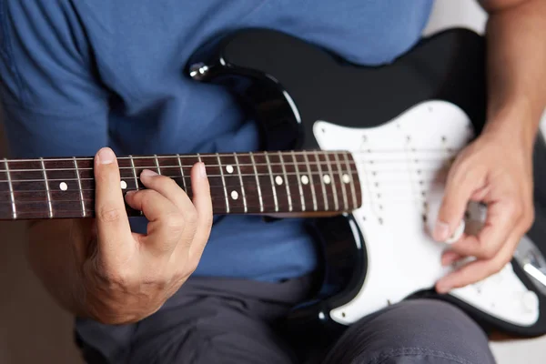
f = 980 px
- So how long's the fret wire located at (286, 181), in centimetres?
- ~5.0 cm
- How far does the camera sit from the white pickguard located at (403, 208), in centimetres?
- ~89.9 cm
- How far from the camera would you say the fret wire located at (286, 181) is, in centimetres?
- ~81.1 cm
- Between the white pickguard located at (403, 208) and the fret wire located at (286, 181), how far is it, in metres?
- ~0.142 m
